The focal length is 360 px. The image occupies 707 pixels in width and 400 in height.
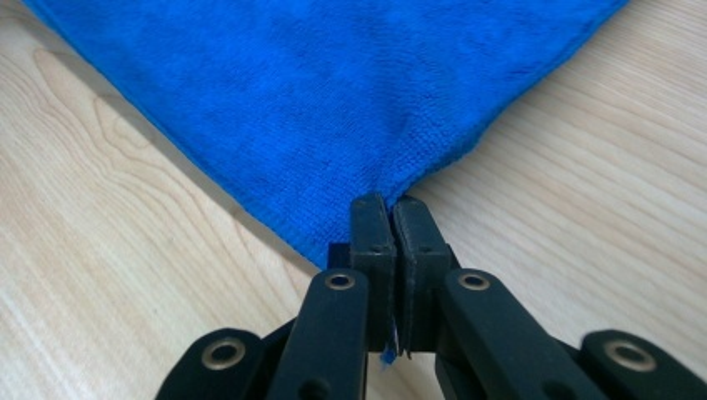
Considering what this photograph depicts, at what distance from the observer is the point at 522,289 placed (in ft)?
0.385

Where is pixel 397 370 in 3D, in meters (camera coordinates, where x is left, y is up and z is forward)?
(-0.013, -0.051, 0.107)

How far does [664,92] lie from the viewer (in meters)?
0.143

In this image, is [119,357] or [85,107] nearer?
[119,357]

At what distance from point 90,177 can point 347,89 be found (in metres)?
0.113

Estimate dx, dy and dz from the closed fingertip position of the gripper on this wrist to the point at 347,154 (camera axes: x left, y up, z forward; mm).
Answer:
(11, 23, 16)

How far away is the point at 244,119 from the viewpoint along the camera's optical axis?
149 millimetres

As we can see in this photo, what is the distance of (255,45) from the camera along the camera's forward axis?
168 mm

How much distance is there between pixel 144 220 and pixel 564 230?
6.07 inches

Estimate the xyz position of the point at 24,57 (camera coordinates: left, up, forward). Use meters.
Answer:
(0.170, 0.073, 0.186)

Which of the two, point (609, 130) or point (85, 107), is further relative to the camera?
point (85, 107)

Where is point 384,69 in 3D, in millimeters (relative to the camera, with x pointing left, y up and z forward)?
(-13, 53, 148)

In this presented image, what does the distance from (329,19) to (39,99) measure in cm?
14.4

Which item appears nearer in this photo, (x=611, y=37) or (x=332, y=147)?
(x=332, y=147)

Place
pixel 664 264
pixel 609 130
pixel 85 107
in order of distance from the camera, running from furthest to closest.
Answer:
pixel 85 107 → pixel 609 130 → pixel 664 264

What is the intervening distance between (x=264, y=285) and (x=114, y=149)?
0.309 feet

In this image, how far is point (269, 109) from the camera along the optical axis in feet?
0.492

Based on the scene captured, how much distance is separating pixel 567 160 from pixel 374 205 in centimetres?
8.6

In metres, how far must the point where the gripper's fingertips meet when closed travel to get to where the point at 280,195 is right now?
0.035

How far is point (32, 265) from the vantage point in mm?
136

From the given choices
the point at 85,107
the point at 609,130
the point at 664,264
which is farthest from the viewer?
the point at 85,107

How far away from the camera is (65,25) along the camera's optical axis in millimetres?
184

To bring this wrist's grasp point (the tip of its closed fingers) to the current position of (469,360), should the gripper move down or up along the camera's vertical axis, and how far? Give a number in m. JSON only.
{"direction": "down", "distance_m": 0.018}

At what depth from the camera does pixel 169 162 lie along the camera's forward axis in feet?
0.492

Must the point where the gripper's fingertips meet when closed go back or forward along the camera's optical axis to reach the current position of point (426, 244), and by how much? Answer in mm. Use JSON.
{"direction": "back", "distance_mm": 36}

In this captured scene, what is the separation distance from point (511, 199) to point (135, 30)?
0.193m

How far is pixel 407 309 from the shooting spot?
0.075 meters
